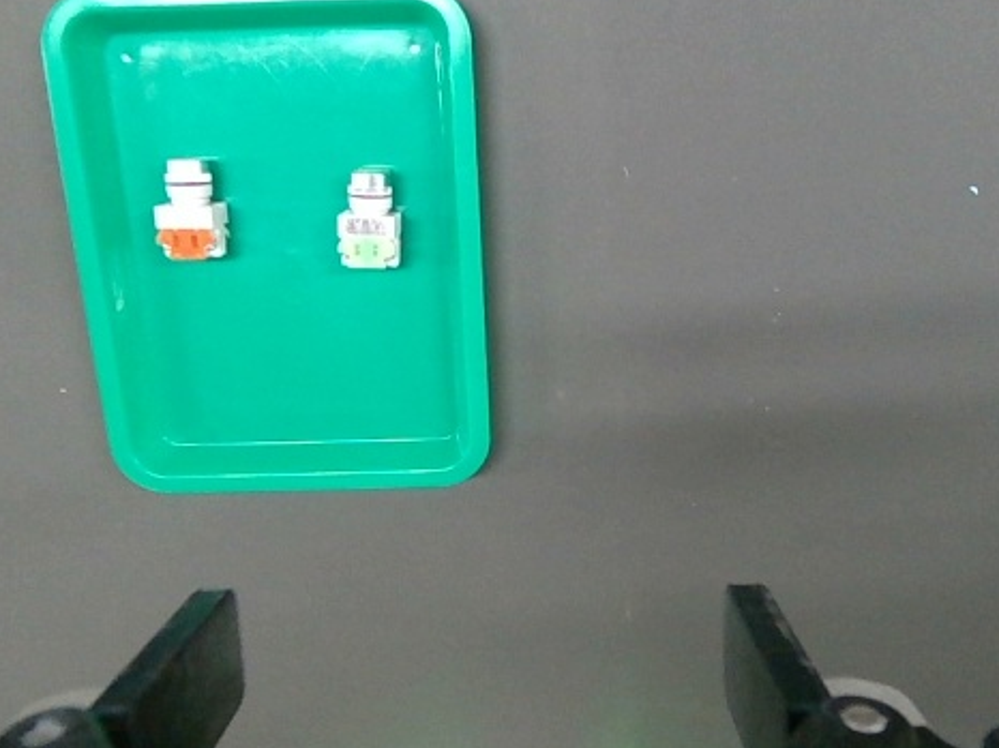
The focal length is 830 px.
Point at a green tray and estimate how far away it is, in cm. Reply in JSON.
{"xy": [266, 367], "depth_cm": 58.4}
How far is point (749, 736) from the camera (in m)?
0.133
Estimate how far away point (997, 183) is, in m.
0.552
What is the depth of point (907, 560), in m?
0.624
